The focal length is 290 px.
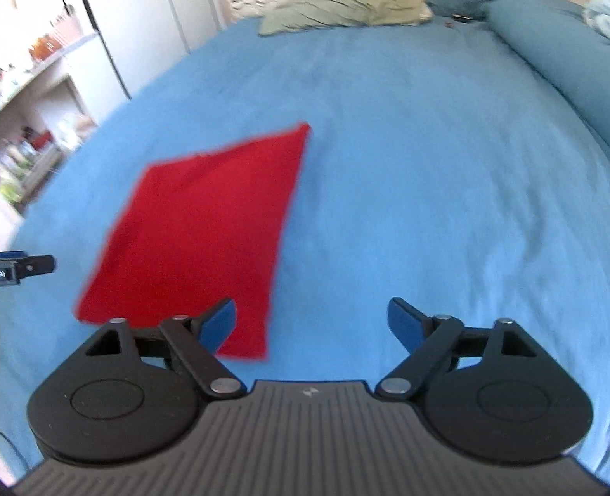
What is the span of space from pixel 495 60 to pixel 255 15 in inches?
44.19

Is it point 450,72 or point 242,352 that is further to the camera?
point 450,72

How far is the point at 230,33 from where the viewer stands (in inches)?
39.75

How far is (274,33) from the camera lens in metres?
0.840

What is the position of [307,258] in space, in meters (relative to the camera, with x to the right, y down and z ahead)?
(0.002, 0.010, 0.255)

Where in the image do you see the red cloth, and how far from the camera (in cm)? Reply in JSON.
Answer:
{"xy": [197, 235], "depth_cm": 28.2}

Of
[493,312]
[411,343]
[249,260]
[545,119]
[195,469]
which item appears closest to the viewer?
[195,469]

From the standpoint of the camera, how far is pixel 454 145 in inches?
12.75

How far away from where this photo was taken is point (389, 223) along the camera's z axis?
264mm

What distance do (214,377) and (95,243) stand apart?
0.376 m

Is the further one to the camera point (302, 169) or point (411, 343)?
point (302, 169)

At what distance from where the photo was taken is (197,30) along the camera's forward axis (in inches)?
42.60

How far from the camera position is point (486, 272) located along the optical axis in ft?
0.700

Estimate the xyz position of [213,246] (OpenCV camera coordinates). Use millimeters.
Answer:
(-89, -1, 271)

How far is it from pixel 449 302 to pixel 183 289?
0.758 feet

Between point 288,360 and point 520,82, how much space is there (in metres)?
0.694

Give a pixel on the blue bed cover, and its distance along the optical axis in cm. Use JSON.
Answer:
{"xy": [422, 169], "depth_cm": 30.3}

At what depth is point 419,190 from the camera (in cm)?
28.4

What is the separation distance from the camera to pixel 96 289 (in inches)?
10.47
